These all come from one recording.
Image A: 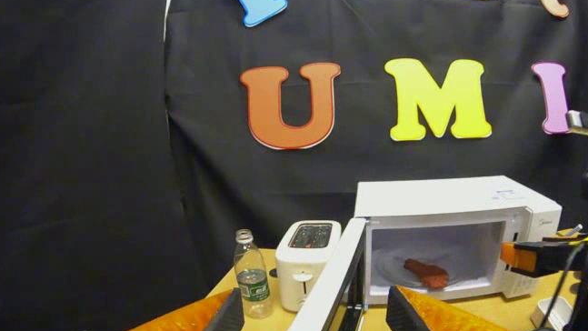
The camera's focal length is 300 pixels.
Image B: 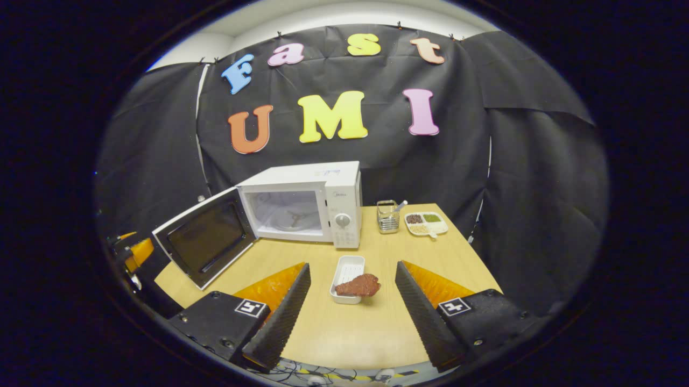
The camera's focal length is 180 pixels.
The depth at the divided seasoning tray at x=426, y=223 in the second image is 25.2 inches.
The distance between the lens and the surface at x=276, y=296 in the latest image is 3.4 inches.
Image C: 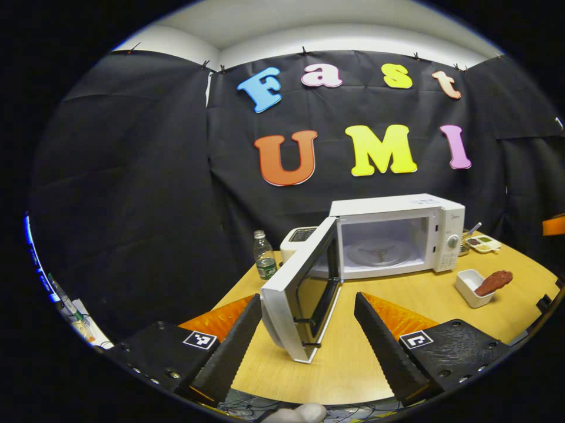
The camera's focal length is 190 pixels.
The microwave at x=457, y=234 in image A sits 23.6 inches from the camera.
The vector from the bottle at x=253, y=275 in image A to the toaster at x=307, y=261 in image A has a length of 4.1 inches.
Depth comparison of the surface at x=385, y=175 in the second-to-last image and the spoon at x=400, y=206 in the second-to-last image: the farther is the surface at x=385, y=175 in the second-to-last image.
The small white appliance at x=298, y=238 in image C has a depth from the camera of 23.0 inches.
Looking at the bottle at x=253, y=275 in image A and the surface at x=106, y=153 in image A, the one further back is the surface at x=106, y=153 in image A.
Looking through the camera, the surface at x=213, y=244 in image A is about 37.4 inches away.
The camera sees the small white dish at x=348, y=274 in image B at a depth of 16.4 inches.
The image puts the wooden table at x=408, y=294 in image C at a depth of 14.4 inches.
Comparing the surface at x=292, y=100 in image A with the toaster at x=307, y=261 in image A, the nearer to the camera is the toaster at x=307, y=261 in image A.
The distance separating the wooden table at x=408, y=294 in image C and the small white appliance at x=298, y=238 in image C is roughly 15.1 inches.
